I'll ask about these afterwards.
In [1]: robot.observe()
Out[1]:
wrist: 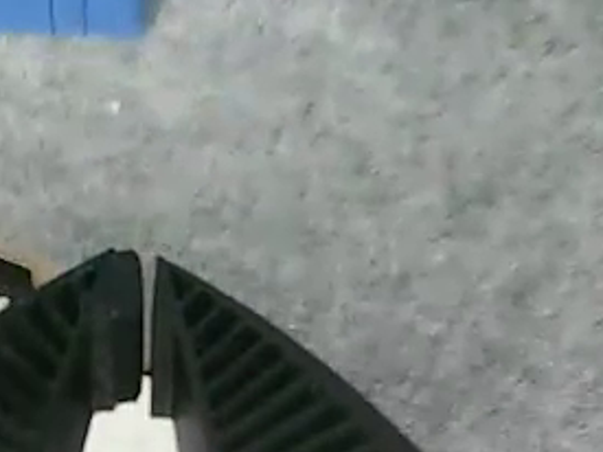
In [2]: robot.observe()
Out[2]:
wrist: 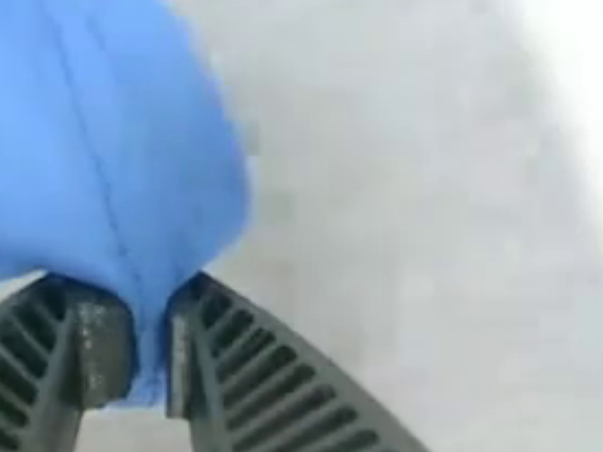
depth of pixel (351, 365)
16.2 in

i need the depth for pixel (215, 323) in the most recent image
4.7 in

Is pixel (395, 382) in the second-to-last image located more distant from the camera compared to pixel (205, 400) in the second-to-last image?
yes

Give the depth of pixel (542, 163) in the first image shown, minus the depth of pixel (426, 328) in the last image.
-9.1 in

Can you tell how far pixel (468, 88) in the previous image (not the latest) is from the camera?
7.5 in

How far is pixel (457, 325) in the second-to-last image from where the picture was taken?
9.0 in

